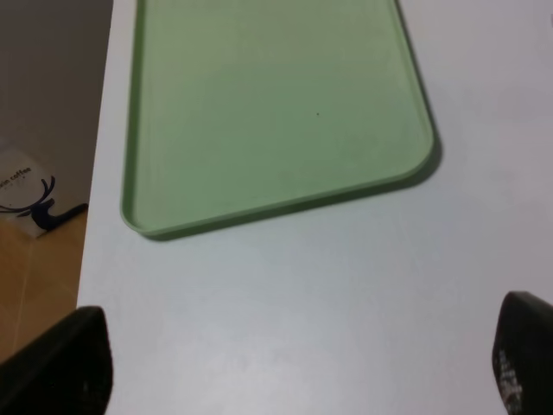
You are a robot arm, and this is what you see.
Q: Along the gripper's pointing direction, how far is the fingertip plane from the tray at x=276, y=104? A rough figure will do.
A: 25 centimeters
